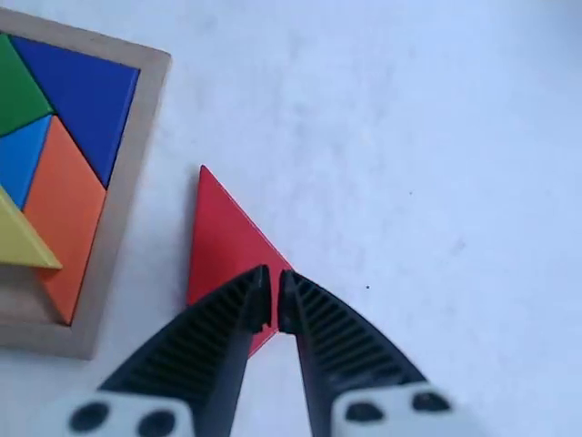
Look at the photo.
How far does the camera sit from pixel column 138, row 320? 154 mm.
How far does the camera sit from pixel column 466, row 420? 72 mm.
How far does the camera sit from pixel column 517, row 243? 189 mm.
